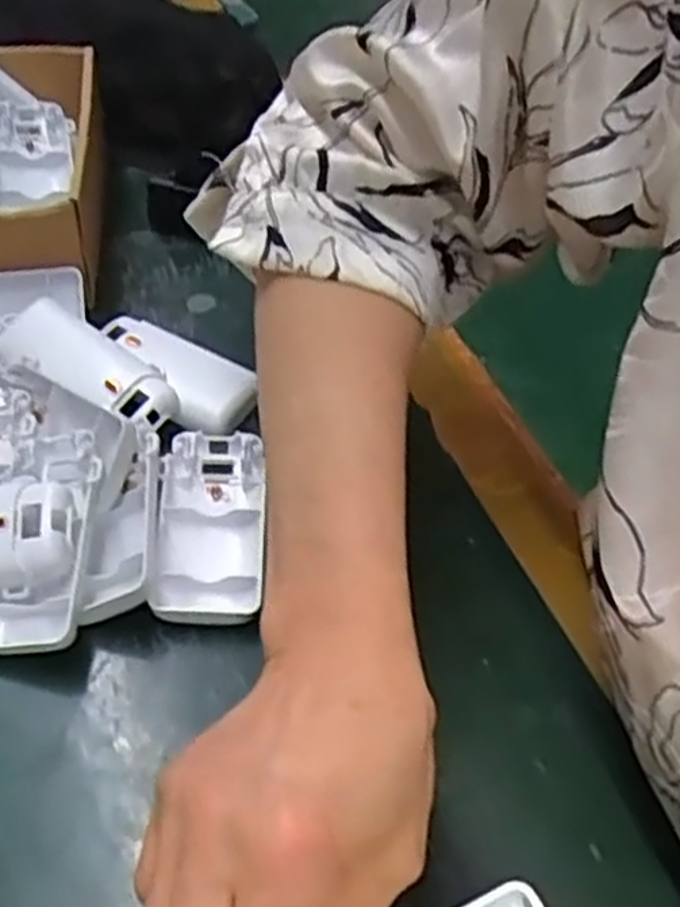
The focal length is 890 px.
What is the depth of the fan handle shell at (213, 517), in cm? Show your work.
Endpoints: (213, 436), (203, 624)
Real size ≈ 8.1 cm
Size in the image = √((213 − 203)² + (624 − 436)²) = 188 px
Depth = focal length × real size ÷ size in the image = 890 × 8.1 ÷ 188 = 38.3 cm
